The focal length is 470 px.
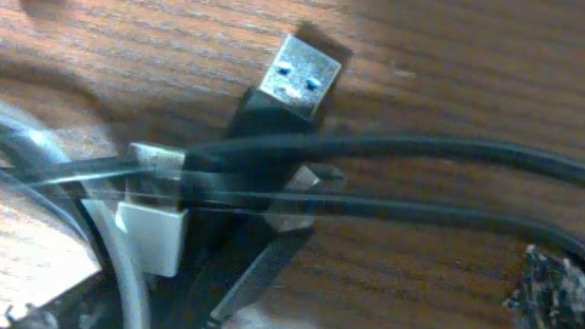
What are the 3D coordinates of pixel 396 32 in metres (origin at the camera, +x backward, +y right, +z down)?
(-0.094, 0.022, -0.027)

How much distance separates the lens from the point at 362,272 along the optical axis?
98 mm

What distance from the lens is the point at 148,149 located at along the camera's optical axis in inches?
3.90

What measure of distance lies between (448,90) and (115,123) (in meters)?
0.07

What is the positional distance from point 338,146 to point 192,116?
3.1 centimetres

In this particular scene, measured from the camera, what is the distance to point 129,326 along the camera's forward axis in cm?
8.6

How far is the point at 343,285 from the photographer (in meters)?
0.10

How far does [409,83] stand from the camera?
0.309 ft

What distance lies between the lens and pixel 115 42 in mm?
98

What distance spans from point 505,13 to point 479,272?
0.05m

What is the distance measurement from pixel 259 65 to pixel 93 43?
35 millimetres

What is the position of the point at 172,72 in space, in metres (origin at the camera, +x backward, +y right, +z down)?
(-0.098, -0.025, -0.019)

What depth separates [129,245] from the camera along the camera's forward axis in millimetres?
93

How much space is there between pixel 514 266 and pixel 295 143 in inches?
2.08

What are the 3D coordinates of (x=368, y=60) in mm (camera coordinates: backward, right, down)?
(-95, 16, -21)

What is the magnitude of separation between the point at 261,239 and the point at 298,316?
0.065 feet

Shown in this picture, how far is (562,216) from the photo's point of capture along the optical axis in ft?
0.31

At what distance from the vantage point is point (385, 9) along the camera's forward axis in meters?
0.09
